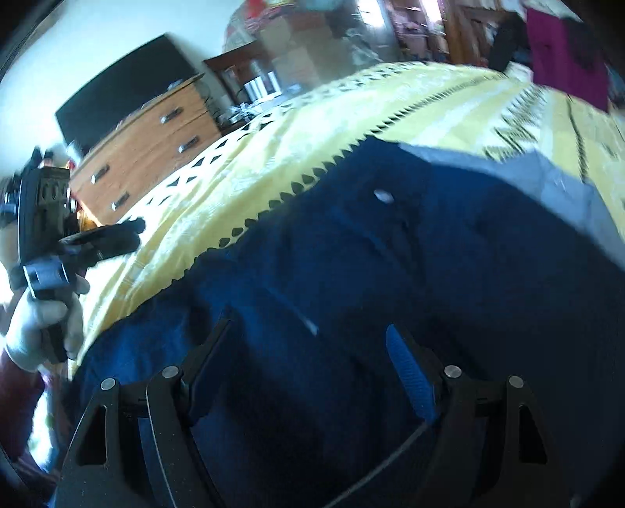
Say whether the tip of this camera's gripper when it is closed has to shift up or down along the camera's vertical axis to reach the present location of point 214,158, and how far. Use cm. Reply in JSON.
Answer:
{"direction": "up", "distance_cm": 24.6}

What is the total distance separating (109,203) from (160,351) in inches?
44.46

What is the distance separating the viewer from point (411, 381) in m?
0.077

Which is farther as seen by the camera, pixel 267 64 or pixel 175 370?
pixel 267 64

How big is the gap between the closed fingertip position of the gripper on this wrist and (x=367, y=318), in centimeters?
3.2

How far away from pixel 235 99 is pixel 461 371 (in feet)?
5.190

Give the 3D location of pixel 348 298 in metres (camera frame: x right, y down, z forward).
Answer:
(0.023, 0.021, 0.141)

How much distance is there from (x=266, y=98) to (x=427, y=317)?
1448mm

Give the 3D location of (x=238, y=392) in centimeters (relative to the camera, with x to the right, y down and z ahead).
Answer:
(-4.2, 7.6, 12.1)

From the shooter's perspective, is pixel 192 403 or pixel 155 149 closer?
pixel 192 403

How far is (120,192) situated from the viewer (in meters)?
0.838

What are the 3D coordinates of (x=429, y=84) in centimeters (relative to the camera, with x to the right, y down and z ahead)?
(25.2, -37.8, 35.6)

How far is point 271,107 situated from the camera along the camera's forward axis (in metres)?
1.064

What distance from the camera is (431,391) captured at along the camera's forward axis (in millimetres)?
61

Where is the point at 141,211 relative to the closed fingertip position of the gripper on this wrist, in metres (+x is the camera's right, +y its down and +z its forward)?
(-0.362, -0.147, 0.284)

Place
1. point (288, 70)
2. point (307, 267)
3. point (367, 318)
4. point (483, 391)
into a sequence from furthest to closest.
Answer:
point (288, 70)
point (307, 267)
point (367, 318)
point (483, 391)

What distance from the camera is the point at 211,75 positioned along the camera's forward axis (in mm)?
1005

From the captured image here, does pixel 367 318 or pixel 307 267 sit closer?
pixel 367 318

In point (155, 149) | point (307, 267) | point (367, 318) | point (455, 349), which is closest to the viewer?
point (455, 349)

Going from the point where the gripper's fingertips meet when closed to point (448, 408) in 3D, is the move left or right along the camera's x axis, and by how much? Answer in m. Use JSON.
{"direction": "right", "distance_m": 0.039}

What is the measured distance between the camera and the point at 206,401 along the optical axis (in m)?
0.069

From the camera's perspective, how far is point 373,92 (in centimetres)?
38.6

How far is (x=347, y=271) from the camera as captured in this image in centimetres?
15.3

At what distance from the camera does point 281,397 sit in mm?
116

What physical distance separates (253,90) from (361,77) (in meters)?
0.899

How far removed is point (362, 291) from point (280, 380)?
0.071m

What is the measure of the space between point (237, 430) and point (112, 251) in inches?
6.65
